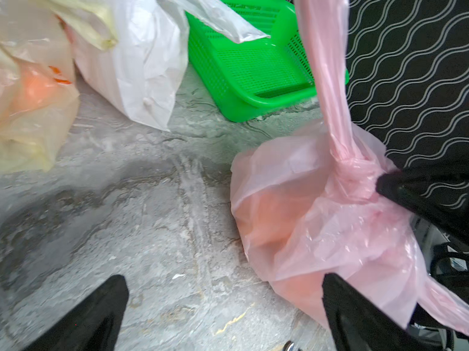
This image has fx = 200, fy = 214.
fingertip plane to the knot:
9.3 centimetres
lateral correction for the knot:
10.9 centimetres right
